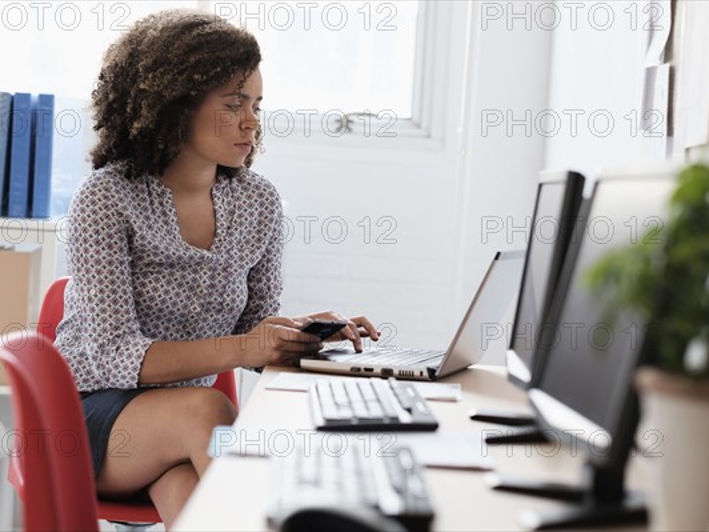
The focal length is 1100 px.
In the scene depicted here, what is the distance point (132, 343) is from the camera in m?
1.90

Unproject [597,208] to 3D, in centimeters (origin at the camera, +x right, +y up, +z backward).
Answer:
(28, 7, -125)

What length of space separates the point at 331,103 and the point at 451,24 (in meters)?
0.42

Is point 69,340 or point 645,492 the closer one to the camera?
point 645,492

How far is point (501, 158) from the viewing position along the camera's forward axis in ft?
10.4

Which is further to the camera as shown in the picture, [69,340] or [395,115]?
[395,115]

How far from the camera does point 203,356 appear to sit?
186cm

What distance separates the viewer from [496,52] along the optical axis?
10.3ft

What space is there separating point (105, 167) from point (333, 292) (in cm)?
126

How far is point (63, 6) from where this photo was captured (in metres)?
3.30

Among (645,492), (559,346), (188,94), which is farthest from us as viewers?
(188,94)

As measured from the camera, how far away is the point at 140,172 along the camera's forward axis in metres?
2.06

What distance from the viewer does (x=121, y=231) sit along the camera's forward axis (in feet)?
6.42

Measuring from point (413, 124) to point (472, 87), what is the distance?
262 millimetres

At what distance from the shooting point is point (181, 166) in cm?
215

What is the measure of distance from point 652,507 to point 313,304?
7.76ft

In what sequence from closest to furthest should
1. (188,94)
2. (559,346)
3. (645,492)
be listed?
(645,492) < (559,346) < (188,94)

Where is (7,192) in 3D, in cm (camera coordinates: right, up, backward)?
(-90, 19, -286)

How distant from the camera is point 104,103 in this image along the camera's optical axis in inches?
85.4

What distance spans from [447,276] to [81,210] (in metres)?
1.49

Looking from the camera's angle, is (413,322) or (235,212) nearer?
(235,212)

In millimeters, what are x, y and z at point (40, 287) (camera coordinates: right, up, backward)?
(-803, -55, -2814)

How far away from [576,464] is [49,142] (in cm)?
193
